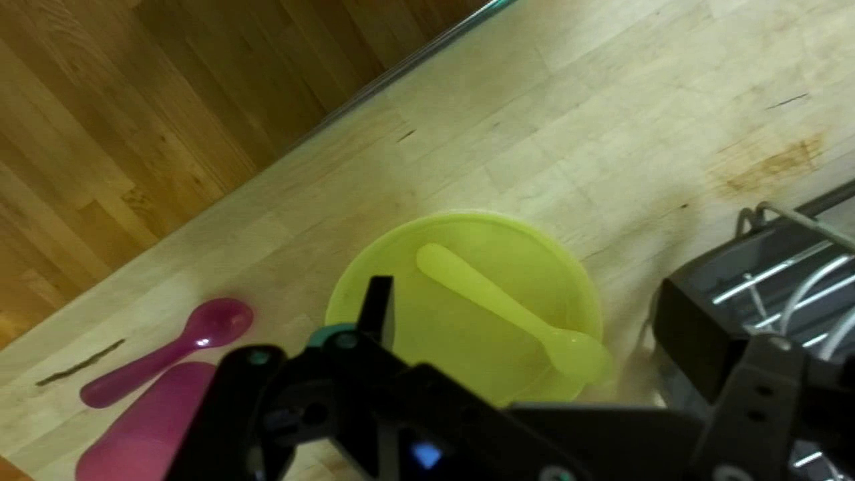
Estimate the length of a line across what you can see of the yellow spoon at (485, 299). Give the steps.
Actual size: about 15.5 cm
Endpoints: (415, 257), (602, 371)
Size in the image = sqrt((602 - 415)^2 + (371 - 257)^2) = 219 px
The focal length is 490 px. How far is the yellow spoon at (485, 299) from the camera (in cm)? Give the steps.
Depth = focal length * actual size / size in the image = 490 * 15.5 / 219 = 34.7 cm
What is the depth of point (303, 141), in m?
0.294
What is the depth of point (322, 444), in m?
0.387
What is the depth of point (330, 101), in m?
1.137
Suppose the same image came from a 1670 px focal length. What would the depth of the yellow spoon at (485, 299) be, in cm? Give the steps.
Depth = focal length * actual size / size in the image = 1670 * 15.5 / 219 = 118.2 cm
